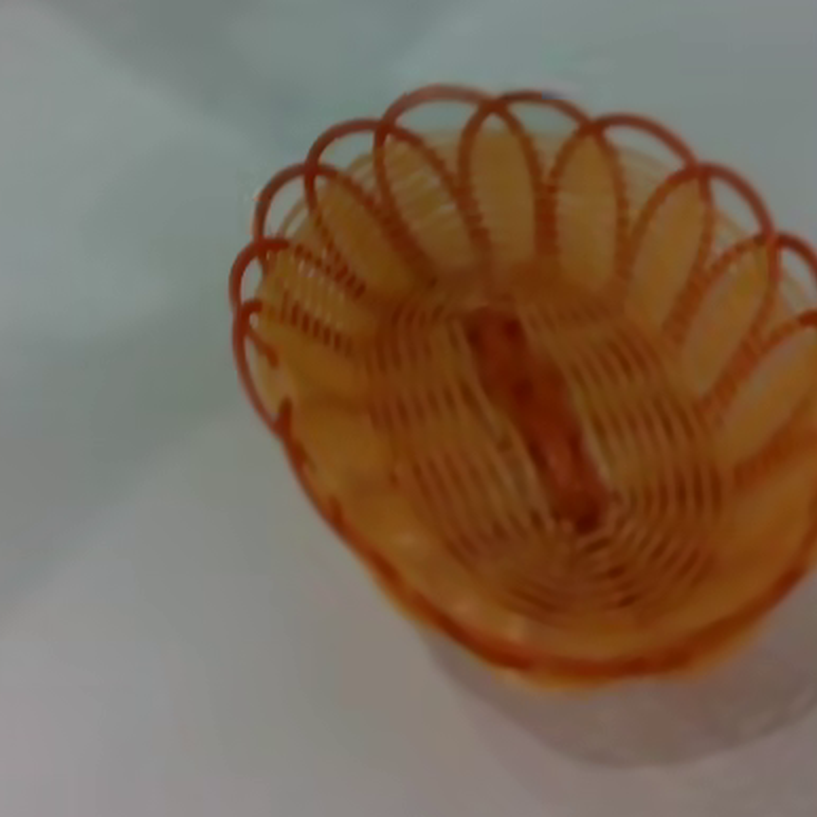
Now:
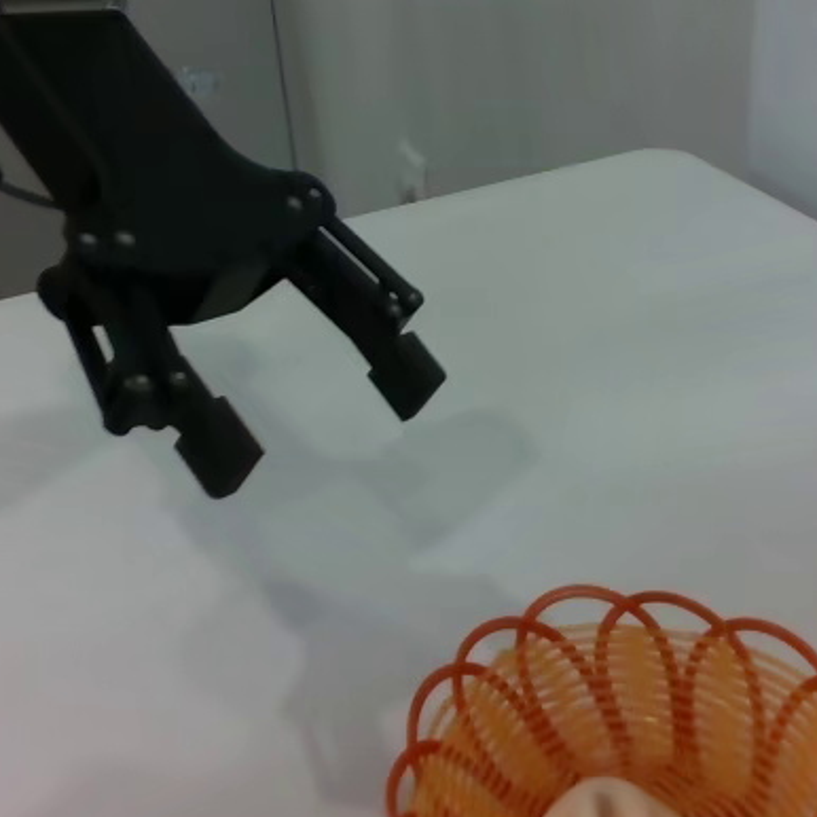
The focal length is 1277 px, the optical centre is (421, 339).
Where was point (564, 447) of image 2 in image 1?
out of view
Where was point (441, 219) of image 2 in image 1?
out of view
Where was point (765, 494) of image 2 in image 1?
[664, 20]
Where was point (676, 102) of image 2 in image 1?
out of view
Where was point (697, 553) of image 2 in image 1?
[587, 81]
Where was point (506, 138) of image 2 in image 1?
out of view
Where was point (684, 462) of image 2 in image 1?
out of view
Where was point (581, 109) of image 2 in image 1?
out of view
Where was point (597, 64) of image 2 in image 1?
out of view
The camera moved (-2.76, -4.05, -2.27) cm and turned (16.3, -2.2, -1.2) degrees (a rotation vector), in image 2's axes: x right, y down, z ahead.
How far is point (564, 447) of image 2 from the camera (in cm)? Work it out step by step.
Same point in image 1: out of view, so can't triangulate
Depth: about 56.2 cm
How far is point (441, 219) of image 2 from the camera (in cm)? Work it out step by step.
Same point in image 1: out of view, so can't triangulate
Depth: about 77.7 cm
